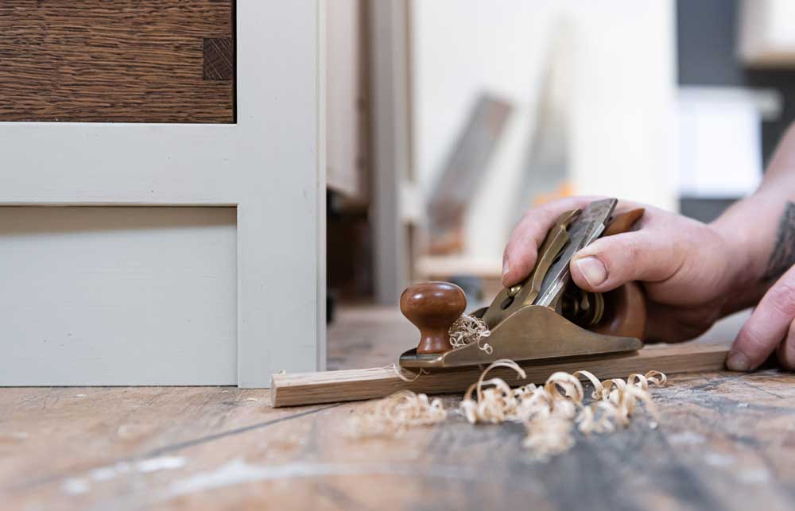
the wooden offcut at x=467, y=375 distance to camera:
35.6 inches
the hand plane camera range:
35.0 inches
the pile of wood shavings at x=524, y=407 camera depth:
32.0 inches
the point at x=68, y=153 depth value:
37.2 inches
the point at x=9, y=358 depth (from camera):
37.9 inches
